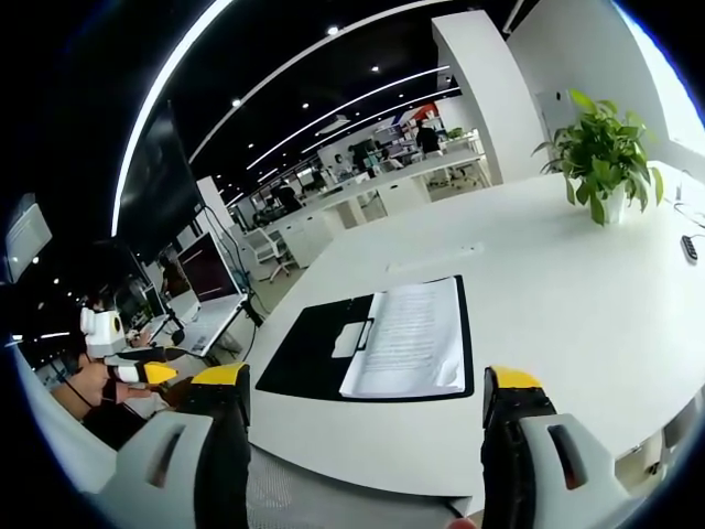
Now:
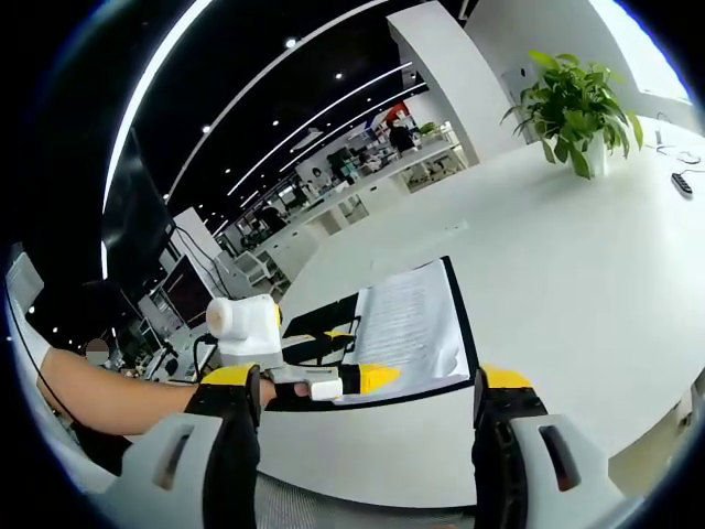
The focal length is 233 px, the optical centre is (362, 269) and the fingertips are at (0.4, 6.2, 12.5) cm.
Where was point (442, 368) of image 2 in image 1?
[443, 378]
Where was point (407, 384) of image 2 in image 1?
[411, 387]
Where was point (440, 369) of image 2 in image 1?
[441, 379]
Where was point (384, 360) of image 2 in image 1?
[393, 363]
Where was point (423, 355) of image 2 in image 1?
[428, 364]
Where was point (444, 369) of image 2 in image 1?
[445, 380]
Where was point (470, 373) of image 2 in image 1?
[466, 385]
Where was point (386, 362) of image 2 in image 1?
[394, 365]
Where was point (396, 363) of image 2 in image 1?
[403, 367]
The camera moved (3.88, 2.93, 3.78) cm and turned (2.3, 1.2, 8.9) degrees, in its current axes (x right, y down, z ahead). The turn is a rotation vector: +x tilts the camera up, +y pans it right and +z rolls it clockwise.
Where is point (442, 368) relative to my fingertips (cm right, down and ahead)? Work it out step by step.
Match in image 1: (443, 378)
Lens distortion: too large to triangulate
Estimated depth: about 27.0 cm
Right of the camera: about 10.4 cm
Down from the camera: about 12.8 cm
Offset = (right, down, depth) - fingertips = (10.4, 12.8, 27.0) - (0.4, 6.2, 12.5) = (10.0, 6.6, 14.5) cm
If I closed now, would that point be between the fingertips? no
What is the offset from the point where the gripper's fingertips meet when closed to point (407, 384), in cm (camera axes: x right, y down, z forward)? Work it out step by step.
Match in image 1: (411, 387)
Lens distortion: too large to triangulate
Estimated depth: about 28.4 cm
Right of the camera: about 6.0 cm
Down from the camera: about 15.5 cm
Offset = (right, down, depth) - fingertips = (6.0, 15.5, 28.4) - (0.4, 6.2, 12.5) = (5.6, 9.3, 15.9) cm
If I closed now, would that point be between the fingertips? no
